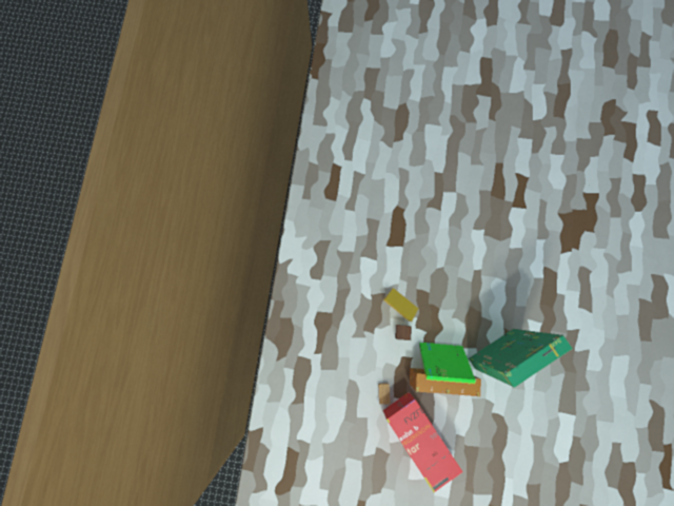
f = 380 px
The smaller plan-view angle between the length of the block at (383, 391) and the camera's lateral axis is 88 deg.
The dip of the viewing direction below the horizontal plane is 82 deg.
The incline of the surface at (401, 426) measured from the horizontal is 0 deg.
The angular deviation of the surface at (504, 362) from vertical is 0 deg.
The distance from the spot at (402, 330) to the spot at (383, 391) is 14.3 cm.
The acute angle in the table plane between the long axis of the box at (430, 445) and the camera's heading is 32 deg.
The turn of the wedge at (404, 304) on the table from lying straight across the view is 40 deg.
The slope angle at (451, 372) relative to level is 54 deg.
